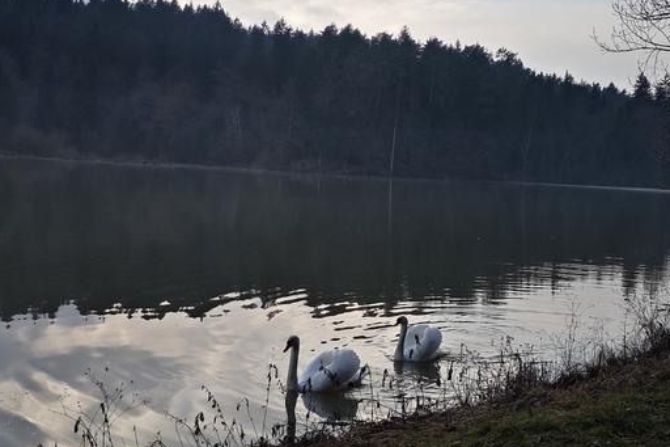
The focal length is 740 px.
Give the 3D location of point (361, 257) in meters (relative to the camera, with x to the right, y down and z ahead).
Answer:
(0.94, 1.19, 26.16)

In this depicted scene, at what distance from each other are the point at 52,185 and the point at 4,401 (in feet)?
124

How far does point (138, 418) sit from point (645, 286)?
61.5ft

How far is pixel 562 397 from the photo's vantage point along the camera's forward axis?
351 inches

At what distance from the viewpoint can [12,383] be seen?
432 inches

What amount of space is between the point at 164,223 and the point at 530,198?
1805 inches

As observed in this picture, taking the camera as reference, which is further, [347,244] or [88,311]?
[347,244]

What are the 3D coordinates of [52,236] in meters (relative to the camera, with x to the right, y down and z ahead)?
(-9.79, 0.45, 25.73)

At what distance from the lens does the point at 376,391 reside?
12.3 m

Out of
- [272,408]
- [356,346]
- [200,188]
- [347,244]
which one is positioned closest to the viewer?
[272,408]

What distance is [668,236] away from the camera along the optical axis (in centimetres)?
4127

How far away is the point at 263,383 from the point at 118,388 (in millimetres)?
2256

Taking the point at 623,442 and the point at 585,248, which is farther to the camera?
the point at 585,248

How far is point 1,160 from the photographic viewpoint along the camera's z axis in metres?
73.7

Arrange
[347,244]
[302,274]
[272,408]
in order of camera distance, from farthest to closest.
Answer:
[347,244] → [302,274] → [272,408]

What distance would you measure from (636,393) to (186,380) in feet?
21.5

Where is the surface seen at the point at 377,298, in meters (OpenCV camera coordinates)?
(1.13, 1.98, 19.77)

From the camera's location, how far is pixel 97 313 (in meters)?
15.7

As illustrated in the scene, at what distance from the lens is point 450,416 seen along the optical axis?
8825 mm

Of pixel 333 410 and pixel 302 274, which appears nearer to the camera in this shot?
pixel 333 410

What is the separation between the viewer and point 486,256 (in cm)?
2862

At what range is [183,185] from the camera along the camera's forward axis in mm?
54752

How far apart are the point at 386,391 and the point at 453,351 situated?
10.7 ft
